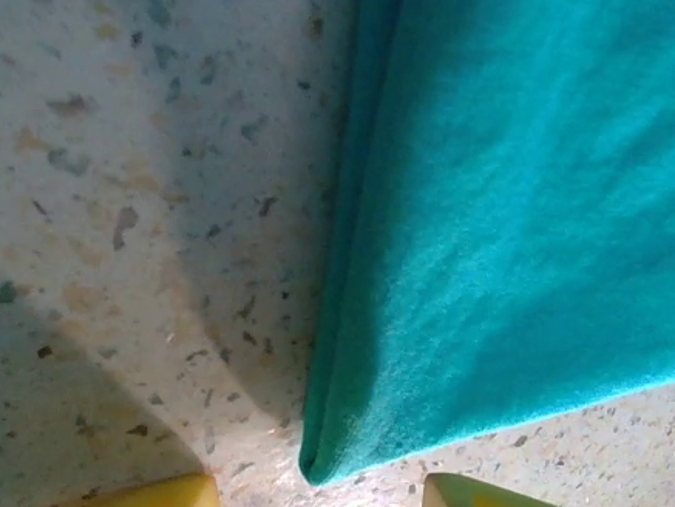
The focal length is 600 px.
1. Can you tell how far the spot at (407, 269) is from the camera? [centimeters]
around 8 cm
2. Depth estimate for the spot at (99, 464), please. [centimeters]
around 8 cm
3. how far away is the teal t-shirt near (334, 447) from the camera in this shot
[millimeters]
around 89 mm
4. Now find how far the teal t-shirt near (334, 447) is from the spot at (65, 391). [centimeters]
around 4 cm
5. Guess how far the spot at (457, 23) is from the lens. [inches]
around 3 in
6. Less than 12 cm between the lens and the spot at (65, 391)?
yes
